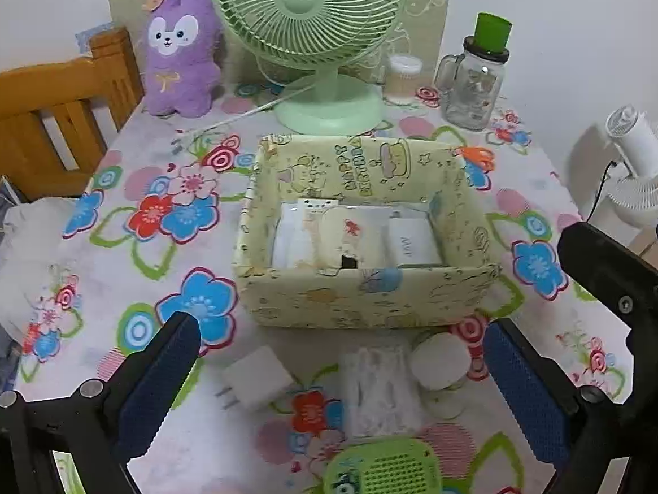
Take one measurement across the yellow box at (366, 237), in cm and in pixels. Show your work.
Real size ≈ 17.9 cm
Edge pixels: (364, 327), (370, 137)
Size in pixels = √((370 - 364)² + (327 - 137)²) = 190 px
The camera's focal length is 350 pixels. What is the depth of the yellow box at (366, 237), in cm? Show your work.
Distance = focal length · real size / size in pixels = 350 · 17.9 / 190 = 33.0 cm
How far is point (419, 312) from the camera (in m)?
0.277
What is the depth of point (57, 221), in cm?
43.1
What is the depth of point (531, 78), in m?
0.616
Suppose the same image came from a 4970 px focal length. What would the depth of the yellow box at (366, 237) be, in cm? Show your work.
Distance = focal length · real size / size in pixels = 4970 · 17.9 / 190 = 468.2 cm
